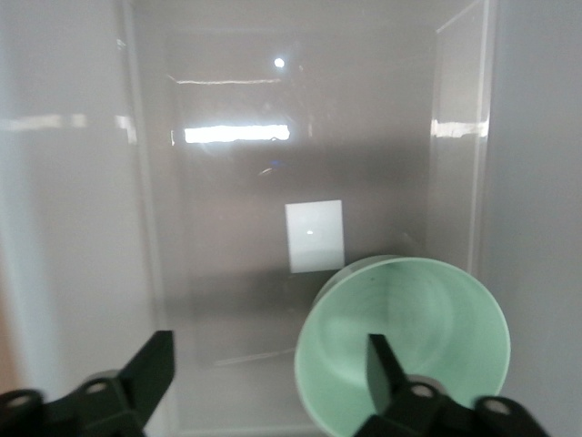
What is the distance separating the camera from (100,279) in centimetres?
23.0

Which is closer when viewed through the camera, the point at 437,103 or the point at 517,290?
the point at 437,103

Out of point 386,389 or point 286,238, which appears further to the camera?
point 286,238

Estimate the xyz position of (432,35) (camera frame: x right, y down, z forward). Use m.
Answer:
(0.083, -0.112, 0.210)

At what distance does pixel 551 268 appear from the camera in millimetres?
238

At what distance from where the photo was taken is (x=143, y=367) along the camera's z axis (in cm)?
12.1

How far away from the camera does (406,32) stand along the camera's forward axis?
209 millimetres

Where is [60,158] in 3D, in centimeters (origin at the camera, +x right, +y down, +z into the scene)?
(-14.3, -3.9, 21.5)

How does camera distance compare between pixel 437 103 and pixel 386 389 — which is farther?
pixel 437 103

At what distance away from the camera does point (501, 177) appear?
0.741 feet

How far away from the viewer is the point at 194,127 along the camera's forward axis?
21.7 centimetres

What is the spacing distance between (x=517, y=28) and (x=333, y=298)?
0.660ft

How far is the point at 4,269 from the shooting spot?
22.6cm

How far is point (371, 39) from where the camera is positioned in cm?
21.0

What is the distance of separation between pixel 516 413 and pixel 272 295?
0.16 metres

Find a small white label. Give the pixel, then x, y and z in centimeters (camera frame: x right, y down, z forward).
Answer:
[316, 235], at (1.4, 0.8, 23.1)

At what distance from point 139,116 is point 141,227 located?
6.8cm

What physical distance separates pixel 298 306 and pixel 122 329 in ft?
0.40
